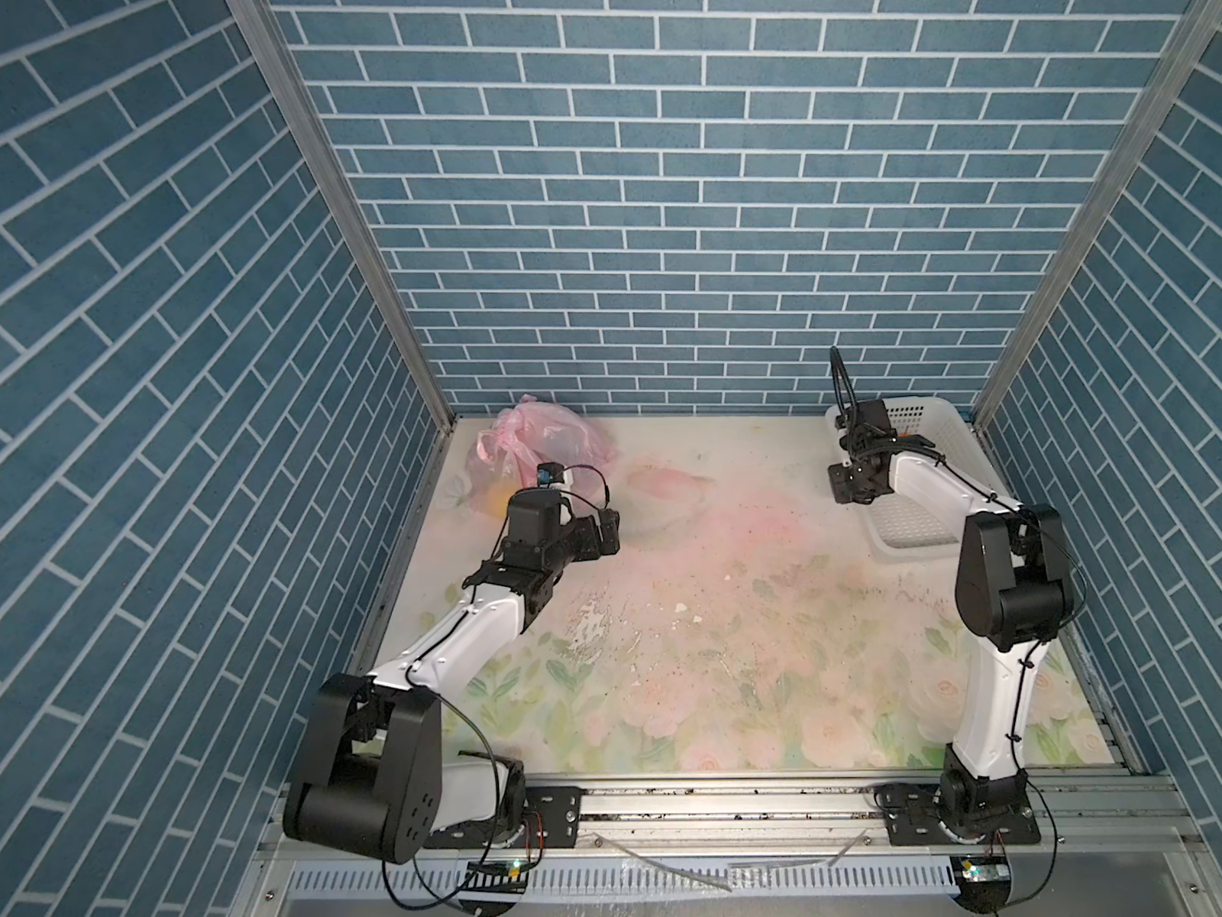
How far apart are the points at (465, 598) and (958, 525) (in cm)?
53.7
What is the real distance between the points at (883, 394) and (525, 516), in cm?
86.8
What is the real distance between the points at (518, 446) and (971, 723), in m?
0.80
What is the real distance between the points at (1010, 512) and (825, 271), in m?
0.59
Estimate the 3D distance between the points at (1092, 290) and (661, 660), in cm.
94.5
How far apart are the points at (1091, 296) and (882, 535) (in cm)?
53.8
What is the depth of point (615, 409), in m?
1.28
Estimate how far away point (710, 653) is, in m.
0.90
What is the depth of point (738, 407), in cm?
127.4
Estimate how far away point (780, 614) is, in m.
0.95
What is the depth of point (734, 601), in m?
0.97
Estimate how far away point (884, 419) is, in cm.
83.1
